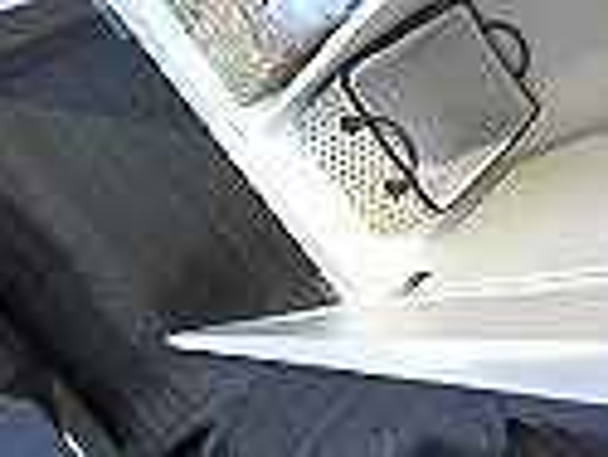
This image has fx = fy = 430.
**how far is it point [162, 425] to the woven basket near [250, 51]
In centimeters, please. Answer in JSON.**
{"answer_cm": 64.1}

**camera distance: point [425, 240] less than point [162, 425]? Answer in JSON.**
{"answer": false}

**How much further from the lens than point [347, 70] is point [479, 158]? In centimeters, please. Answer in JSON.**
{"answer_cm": 16.8}

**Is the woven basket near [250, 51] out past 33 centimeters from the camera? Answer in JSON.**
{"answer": true}

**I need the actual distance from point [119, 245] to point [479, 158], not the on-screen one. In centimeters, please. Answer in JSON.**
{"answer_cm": 69.4}

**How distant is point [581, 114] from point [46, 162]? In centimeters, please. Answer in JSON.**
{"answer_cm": 100.2}

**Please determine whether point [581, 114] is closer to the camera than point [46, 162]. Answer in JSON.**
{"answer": false}

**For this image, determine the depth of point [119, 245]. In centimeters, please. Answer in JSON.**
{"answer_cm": 73.8}

